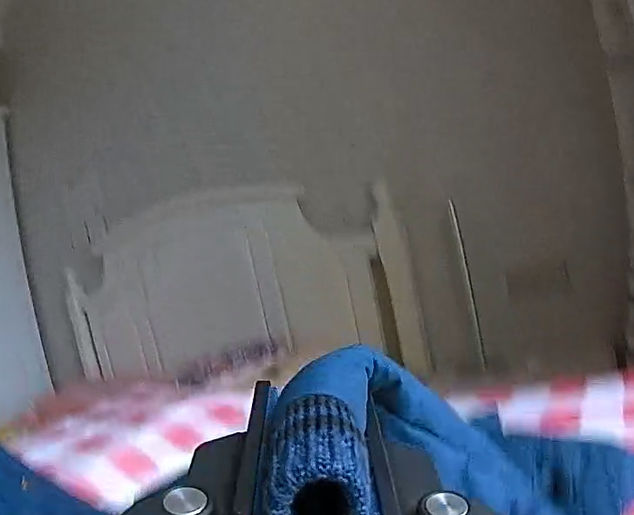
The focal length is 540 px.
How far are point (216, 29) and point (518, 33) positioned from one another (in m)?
1.09

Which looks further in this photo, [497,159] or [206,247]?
[206,247]

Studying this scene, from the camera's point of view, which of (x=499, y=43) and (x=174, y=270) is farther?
(x=174, y=270)

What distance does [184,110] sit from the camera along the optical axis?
1.98m

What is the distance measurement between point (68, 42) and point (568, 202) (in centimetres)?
231.3

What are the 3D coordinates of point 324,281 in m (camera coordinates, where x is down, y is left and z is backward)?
(0.076, -0.025, -1.692)

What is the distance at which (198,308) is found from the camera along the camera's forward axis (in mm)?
1968

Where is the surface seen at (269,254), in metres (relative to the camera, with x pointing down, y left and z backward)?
(-0.009, 0.155, -1.787)

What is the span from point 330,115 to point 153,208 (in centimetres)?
80.2

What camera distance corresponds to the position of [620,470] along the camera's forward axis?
428 millimetres

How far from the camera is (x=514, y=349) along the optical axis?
146.7 centimetres

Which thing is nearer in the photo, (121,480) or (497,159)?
(121,480)

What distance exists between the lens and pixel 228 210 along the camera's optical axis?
1.85m

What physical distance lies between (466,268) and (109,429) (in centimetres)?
105.1

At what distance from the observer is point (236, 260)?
1859 mm

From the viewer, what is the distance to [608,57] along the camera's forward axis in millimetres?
1067

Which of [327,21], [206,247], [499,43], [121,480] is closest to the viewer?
[121,480]

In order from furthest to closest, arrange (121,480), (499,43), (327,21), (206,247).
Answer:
(206,247) → (327,21) → (499,43) → (121,480)

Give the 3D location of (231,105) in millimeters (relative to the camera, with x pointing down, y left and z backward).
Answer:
(-544, 302, -1867)

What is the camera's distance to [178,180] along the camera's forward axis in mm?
2018

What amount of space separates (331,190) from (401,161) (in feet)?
0.81

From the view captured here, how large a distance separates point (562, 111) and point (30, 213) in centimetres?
250.9

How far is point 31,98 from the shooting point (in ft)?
8.21
